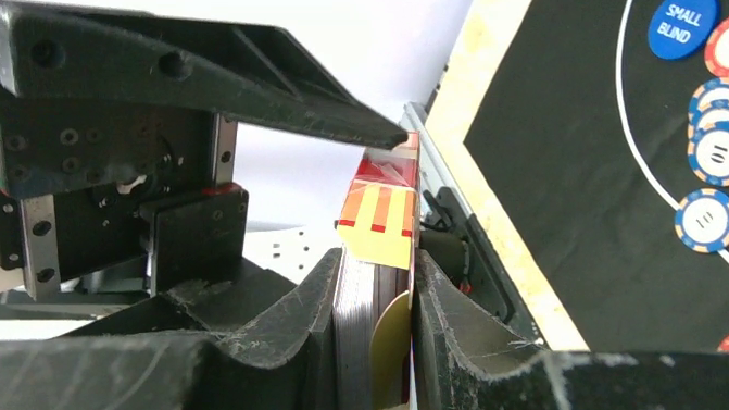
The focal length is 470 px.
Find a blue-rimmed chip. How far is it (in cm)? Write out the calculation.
Position in the image: (706, 220)
Edge pixels: (707, 188), (707, 252)
Span in pixels = 252 - 188 = 64 px
Physical span ≈ 4.0 cm
Distance from the camera = focal length * physical span / span in pixels = 470 * 4.0 / 64 = 29.4 cm
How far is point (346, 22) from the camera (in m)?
0.64
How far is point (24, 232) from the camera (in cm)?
16.2
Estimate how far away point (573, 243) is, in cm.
39.9
